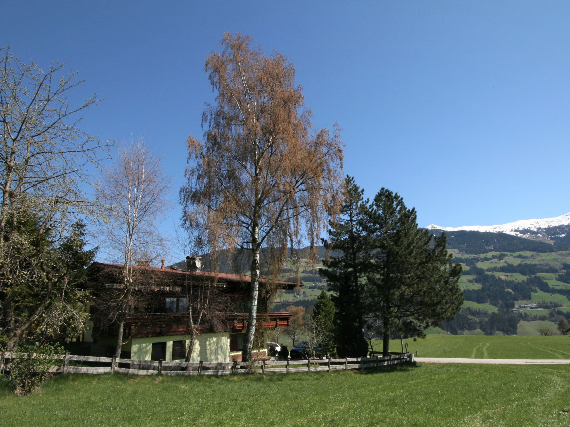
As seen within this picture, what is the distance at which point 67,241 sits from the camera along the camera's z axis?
28.4 ft

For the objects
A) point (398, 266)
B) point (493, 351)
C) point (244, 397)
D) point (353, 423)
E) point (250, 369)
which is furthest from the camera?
point (493, 351)

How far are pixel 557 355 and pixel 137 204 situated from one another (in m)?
48.6

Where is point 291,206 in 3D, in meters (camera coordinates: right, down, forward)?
(0.31, -0.33, 17.45)

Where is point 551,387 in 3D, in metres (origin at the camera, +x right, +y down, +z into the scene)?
(13.37, 8.72, 18.22)

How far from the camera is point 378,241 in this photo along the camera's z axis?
2788cm

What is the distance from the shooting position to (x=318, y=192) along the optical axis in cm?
1762

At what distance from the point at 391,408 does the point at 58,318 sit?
10428mm

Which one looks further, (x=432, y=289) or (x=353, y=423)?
(x=432, y=289)

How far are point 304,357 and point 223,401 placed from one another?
64.6 ft

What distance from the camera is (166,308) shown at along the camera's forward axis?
2192 cm

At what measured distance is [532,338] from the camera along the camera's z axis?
210 feet

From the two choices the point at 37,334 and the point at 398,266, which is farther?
the point at 398,266

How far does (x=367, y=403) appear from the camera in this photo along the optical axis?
12078 millimetres

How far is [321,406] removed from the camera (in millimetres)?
11367

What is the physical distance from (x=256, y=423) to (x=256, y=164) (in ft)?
38.0

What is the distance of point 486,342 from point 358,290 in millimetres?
47956

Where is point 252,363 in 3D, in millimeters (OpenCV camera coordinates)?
(-1546, 7206, 17453)

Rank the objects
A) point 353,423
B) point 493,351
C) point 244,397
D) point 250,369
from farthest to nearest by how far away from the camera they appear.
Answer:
1. point 493,351
2. point 250,369
3. point 244,397
4. point 353,423

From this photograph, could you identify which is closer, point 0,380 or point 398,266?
point 0,380

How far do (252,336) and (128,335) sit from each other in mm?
6056

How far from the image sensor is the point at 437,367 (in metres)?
27.3

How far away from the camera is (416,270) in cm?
2741
